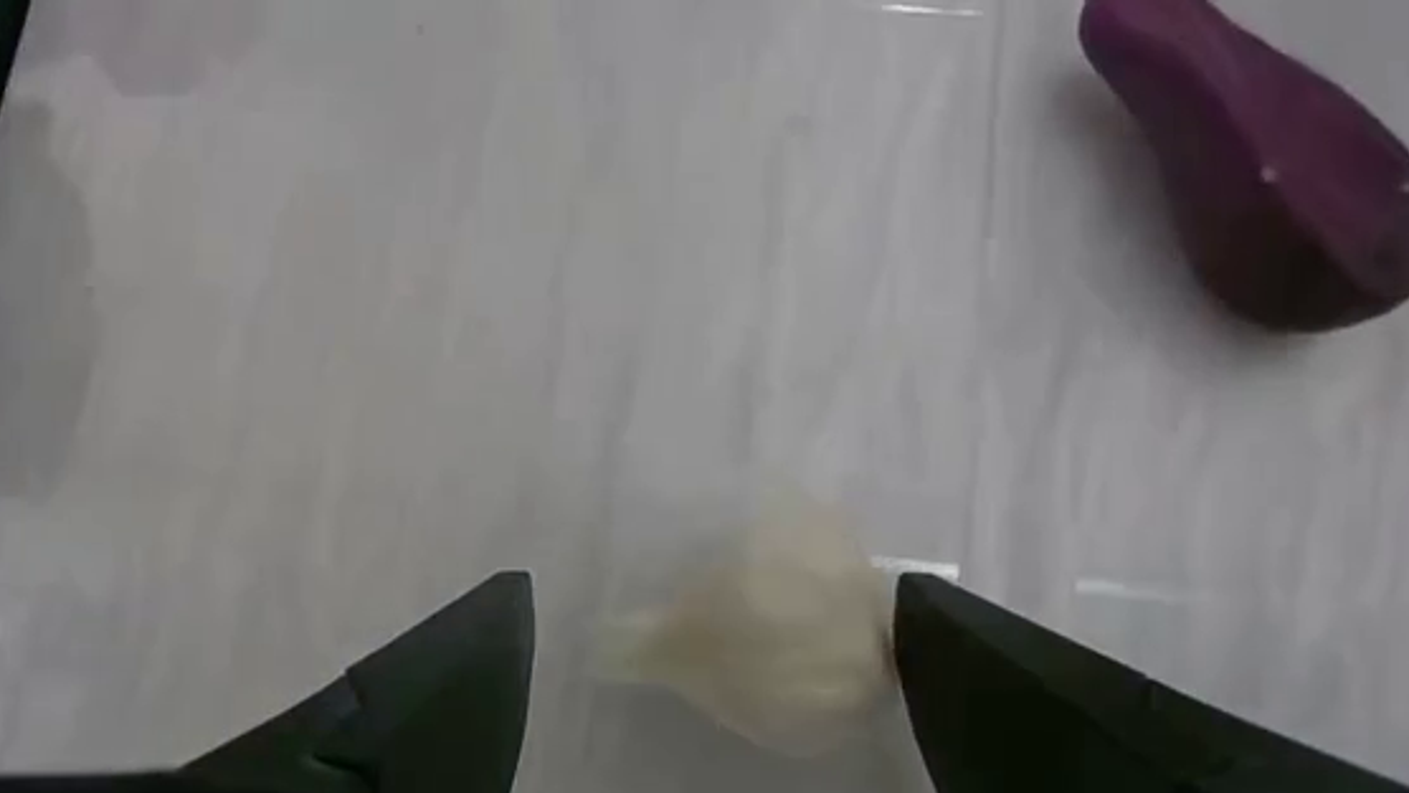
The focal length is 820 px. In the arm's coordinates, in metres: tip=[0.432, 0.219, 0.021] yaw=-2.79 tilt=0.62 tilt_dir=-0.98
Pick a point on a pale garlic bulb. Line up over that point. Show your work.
Pale garlic bulb: pixel (761, 647)
Spot straight below the gripper: (722, 601)
Error right in the image ~ 0.005 m
Error up in the image ~ -0.006 m
Image right, in the arm's axes = (cos(yaw), sin(yaw)) = (cos(-2.79), sin(-2.79)) = (-0.939, -0.344)
Image up, in the arm's axes = (-sin(yaw), cos(yaw)) = (0.344, -0.939)
Move = error right * image right + error up * image up = 0.005 * (-0.939, -0.344) + (-0.006) * (0.344, -0.939) = (-0.007, 0.004) m
Target = tip + move = (0.432, 0.219) + (-0.007, 0.004) = (0.425, 0.223) m
Distance to move = sqrt((-0.007)**2 + 0.004**2) = 0.008 m
Lined up already (within 0.02 m)? 0.008 < 0.02, so yes
